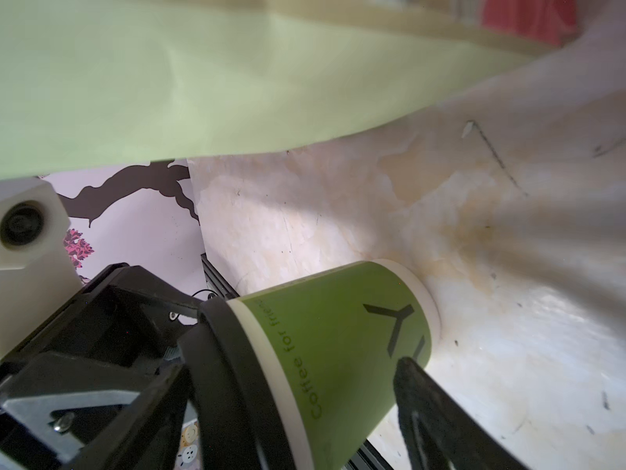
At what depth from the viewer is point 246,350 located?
91 mm

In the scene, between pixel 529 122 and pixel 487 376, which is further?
pixel 487 376

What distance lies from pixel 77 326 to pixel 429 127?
207 millimetres

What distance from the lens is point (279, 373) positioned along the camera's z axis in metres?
0.090

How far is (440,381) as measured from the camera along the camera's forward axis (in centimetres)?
16.1

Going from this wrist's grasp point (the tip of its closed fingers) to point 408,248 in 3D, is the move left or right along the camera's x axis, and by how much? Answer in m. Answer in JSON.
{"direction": "right", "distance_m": 0.063}

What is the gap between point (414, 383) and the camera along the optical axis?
85mm

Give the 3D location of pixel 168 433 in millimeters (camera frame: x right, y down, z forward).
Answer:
(-46, 58, 81)

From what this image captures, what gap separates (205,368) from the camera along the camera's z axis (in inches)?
3.54

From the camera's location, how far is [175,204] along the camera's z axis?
0.628m

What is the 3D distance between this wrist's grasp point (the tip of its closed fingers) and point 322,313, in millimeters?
27

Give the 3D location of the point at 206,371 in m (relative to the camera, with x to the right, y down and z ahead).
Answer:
(-0.037, 0.044, 0.089)

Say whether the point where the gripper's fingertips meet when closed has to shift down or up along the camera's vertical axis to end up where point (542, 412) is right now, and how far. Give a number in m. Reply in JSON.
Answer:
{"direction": "down", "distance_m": 0.023}

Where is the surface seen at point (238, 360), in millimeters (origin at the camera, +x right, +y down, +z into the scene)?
(-26, 39, 89)

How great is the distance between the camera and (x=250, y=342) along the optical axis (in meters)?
0.094

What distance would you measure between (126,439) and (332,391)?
0.063 meters

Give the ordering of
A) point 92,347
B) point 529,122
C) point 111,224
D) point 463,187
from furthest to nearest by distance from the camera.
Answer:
point 111,224 > point 92,347 > point 463,187 > point 529,122

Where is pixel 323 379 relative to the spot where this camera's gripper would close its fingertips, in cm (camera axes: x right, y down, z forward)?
(1.3, 0.2, 0.1)

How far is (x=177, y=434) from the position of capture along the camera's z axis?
0.086 m

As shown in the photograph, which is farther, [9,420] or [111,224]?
[111,224]

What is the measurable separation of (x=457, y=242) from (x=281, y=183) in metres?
0.162

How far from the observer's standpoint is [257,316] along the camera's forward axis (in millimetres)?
102

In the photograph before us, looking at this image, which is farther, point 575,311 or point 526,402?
point 526,402

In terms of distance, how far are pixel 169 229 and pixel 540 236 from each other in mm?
690

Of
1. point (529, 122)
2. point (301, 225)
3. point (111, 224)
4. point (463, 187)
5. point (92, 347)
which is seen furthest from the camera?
point (111, 224)

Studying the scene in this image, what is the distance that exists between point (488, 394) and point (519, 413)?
1.2 centimetres

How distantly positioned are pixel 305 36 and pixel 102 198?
0.682 meters
